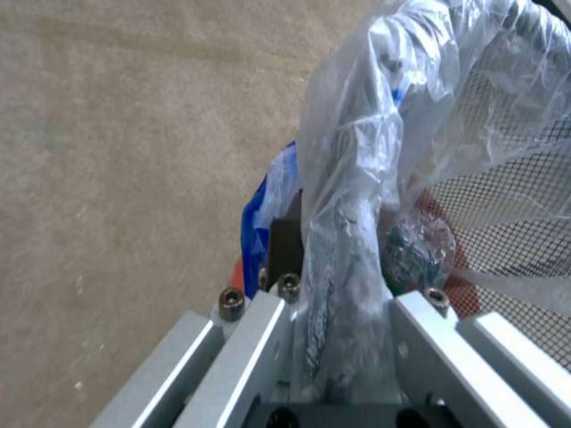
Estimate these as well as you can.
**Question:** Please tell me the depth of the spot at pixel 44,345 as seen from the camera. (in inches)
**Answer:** 14.1 in

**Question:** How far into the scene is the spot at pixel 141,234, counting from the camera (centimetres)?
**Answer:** 46.0 cm

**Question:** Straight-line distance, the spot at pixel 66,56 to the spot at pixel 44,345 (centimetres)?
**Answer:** 39.9 cm

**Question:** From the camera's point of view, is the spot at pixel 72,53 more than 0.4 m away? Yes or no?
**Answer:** yes

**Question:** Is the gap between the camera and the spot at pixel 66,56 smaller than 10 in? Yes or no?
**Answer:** no

